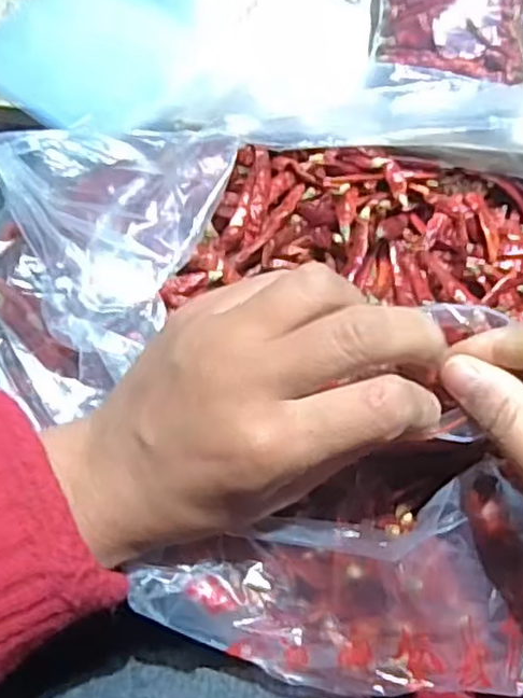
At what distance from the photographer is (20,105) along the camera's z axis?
1.225 feet

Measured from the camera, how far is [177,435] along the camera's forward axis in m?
0.235

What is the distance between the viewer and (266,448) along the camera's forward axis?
0.718 feet

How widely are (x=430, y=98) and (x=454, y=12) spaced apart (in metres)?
0.049

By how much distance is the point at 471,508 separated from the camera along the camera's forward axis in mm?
315

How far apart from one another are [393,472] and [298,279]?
145 millimetres

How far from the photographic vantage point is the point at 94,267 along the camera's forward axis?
30.6 cm

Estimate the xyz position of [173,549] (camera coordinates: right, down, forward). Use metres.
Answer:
(-0.037, 0.086, 0.299)

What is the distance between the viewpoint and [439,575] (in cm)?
30.4

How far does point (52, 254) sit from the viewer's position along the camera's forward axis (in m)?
0.295

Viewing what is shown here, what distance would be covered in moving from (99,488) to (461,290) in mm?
222

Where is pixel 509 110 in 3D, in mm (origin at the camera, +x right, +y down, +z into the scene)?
(124, -118, 344)

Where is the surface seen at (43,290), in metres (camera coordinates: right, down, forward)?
(-0.091, -0.024, 0.300)

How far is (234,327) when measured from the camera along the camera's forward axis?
23.2 centimetres

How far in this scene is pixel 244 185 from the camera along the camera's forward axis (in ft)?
1.143

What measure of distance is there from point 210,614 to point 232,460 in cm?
10.3
